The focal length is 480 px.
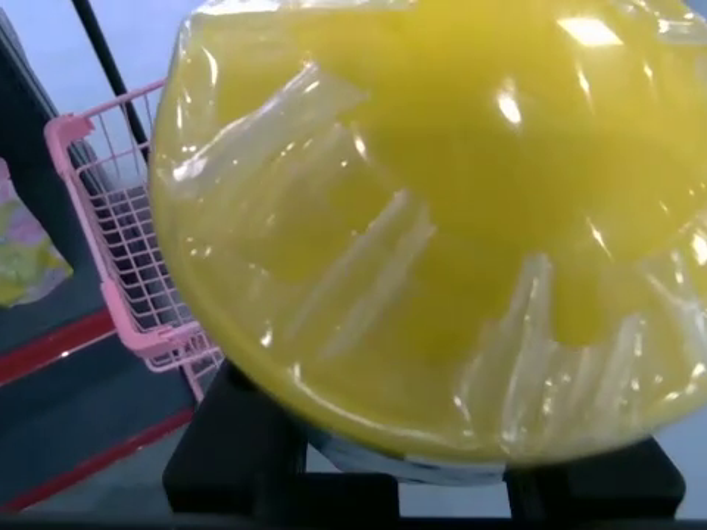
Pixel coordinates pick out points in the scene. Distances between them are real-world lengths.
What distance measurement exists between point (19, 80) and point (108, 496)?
793 millimetres

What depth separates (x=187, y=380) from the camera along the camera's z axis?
1.012 meters

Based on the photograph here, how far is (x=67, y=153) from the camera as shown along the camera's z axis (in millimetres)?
533

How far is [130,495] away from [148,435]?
141 mm

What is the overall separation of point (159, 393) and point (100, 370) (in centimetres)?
13.2

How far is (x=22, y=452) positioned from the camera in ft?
3.038

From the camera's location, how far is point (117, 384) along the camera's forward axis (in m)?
0.995

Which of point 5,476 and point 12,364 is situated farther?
point 5,476

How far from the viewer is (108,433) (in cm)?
95.7

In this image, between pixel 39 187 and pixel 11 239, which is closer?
pixel 11 239

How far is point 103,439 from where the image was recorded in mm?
952

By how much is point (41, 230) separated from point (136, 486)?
0.651 meters

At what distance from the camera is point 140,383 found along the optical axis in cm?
100.1

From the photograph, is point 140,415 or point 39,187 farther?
point 140,415

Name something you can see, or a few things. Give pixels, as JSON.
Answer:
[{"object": "round can", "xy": [476, 221]}]

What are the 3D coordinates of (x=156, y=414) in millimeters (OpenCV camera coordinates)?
(-396, 303, 981)

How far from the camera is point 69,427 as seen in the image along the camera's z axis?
0.953 m

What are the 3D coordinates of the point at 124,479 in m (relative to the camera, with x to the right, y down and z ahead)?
(-0.475, 0.445, 1.008)
